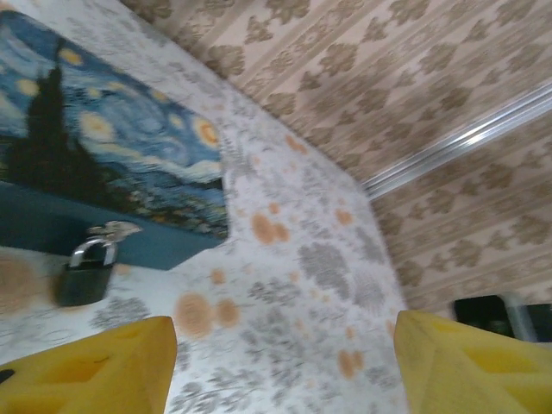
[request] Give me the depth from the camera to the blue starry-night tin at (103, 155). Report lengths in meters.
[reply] 0.212 meters
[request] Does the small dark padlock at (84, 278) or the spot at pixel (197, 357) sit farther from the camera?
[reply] The spot at pixel (197, 357)
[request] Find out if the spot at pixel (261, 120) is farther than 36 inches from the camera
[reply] No
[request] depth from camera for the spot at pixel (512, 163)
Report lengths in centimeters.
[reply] 75.8 centimeters
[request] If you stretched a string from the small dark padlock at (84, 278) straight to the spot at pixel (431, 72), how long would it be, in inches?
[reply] 26.7 inches
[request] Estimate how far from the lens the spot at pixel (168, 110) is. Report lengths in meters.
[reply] 0.282 meters
